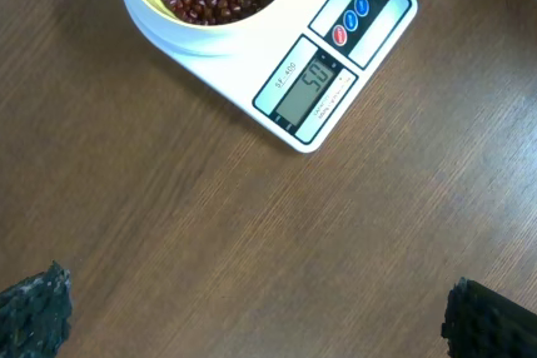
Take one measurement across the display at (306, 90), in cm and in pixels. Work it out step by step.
Actual span ≈ 5.1 cm
Edges: (286, 118), (325, 65)
Apparent span = √((325 - 286)² + (118 - 65)²) = 66 px
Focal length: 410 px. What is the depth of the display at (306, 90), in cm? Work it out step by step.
Depth = focal length × actual span / apparent span = 410 × 5.1 / 66 = 31.7 cm
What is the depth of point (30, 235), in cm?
33.1
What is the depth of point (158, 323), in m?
0.323
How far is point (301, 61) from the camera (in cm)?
31.1
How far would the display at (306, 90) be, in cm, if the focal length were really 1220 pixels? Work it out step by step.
Depth = focal length × actual span / apparent span = 1220 × 5.1 / 66 = 94.3 cm
